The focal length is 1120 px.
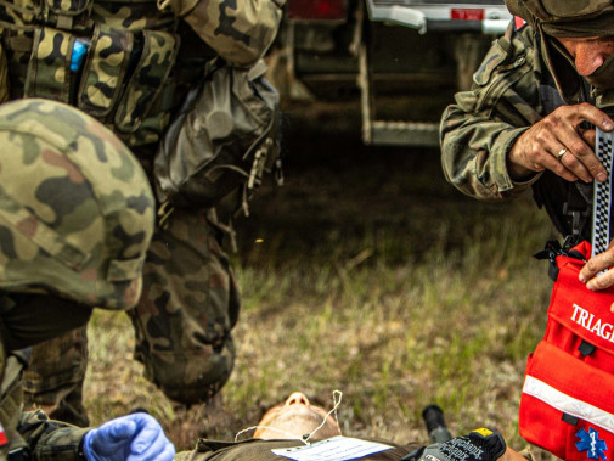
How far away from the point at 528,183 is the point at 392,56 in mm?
1757

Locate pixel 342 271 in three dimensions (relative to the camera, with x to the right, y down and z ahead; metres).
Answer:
(0.15, 0.18, 4.76)

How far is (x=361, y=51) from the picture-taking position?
180 inches

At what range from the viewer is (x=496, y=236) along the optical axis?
5227 mm

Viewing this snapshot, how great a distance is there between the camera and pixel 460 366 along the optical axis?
3930mm

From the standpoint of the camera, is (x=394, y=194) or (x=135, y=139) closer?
(x=135, y=139)

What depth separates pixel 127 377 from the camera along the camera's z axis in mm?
3981

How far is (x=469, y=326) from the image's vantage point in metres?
4.36

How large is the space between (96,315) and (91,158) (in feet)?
9.07

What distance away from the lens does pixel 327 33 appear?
181 inches

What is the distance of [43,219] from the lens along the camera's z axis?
67.5 inches

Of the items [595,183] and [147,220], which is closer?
[147,220]

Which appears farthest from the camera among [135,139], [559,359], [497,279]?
[497,279]

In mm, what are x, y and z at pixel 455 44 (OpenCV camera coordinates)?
(578, -722, 4356)

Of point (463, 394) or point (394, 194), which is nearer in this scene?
point (463, 394)

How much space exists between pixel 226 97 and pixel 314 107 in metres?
3.66

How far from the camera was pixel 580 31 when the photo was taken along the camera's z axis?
2477 mm

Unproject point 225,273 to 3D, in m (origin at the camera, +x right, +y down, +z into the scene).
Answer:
(-0.24, 0.13, 3.35)

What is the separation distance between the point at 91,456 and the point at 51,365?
1.01 m

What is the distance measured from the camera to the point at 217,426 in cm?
350

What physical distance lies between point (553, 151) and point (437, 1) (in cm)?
178

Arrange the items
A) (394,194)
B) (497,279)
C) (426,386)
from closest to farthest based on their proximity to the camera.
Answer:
(426,386), (497,279), (394,194)

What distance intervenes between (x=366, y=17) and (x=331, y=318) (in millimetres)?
1230
